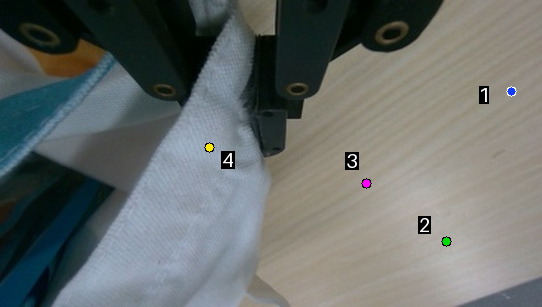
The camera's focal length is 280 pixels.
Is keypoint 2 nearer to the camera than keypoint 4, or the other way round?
keypoint 4
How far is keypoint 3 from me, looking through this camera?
0.214 meters
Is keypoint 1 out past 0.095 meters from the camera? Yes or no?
yes
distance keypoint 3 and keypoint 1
0.109 meters
